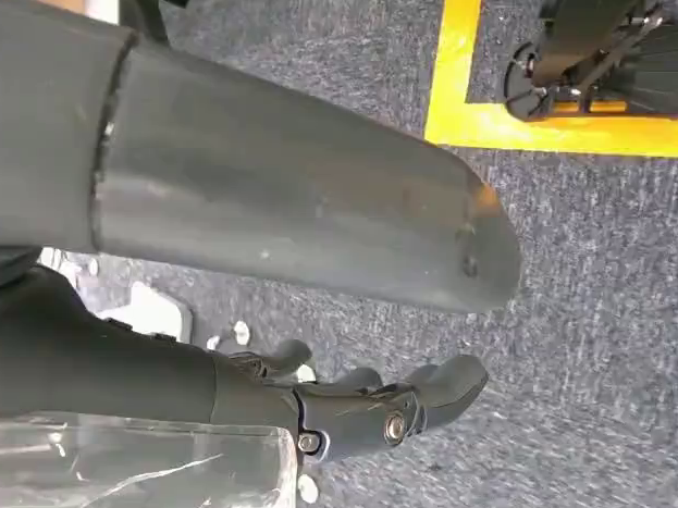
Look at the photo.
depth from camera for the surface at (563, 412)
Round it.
The depth is 58 cm.
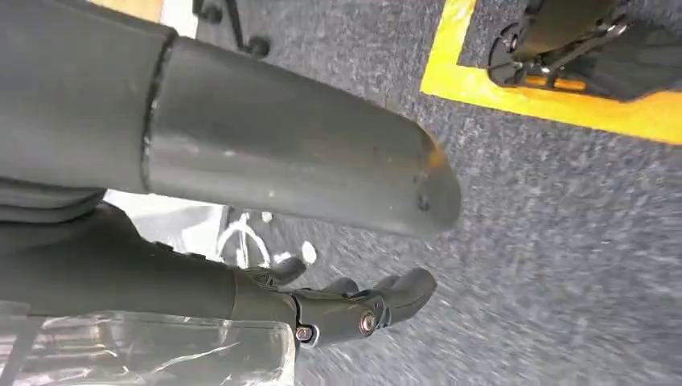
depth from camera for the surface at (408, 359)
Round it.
The depth is 71 cm.
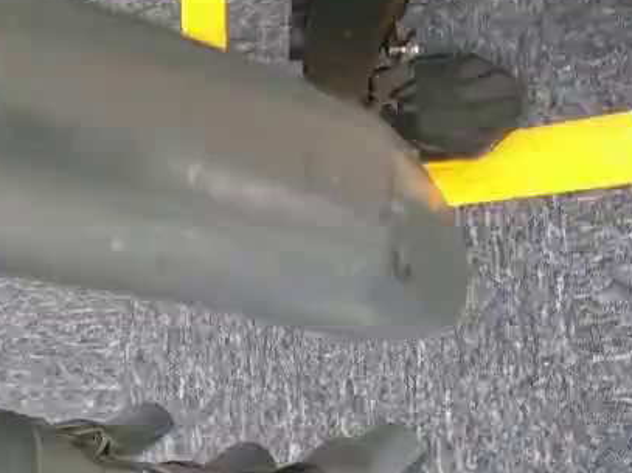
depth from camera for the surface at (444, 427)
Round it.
The depth is 63 cm.
